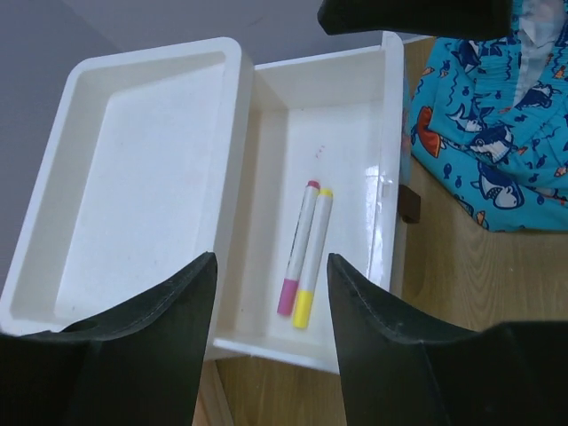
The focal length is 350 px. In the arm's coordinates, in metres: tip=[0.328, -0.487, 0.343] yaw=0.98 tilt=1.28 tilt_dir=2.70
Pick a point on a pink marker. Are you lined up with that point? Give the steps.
Pink marker: at (312, 188)
Going straight down, the gripper lands at: (331, 288)
Offset right in the image ≈ -0.033 m
Offset up in the image ≈ 0.102 m
Image right, in the arm's axes = (cos(yaw), sin(yaw)) = (cos(0.98), sin(0.98)) = (0.557, 0.830)
Image up, in the arm's axes = (-sin(yaw), cos(yaw)) = (-0.830, 0.557)
Move = offset right × image right + offset up × image up = -0.033 × (0.557, 0.830) + 0.102 × (-0.830, 0.557) = (-0.103, 0.029) m
Goal = tip + move = (0.328, -0.487) + (-0.103, 0.029) = (0.225, -0.458) m
Distance to move = √((-0.103)² + 0.029²) = 0.107 m
Lined up (within 0.02 m)? 0.107 ≥ 0.02, so no
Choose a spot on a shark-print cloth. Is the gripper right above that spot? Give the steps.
Shark-print cloth: at (495, 151)
Going straight down, the gripper lands at: (331, 288)
Offset right in the image ≈ 0.134 m
Offset up in the image ≈ 0.170 m
Image right, in the arm's axes = (cos(yaw), sin(yaw)) = (cos(0.98), sin(0.98)) = (0.557, 0.830)
Image up, in the arm's axes = (-sin(yaw), cos(yaw)) = (-0.830, 0.557)
Move = offset right × image right + offset up × image up = 0.134 × (0.557, 0.830) + 0.170 × (-0.830, 0.557) = (-0.066, 0.206) m
Goal = tip + move = (0.328, -0.487) + (-0.066, 0.206) = (0.262, -0.281) m
Distance to move = √((-0.066)² + 0.206²) = 0.216 m
Lined up (within 0.02 m)? 0.216 ≥ 0.02, so no
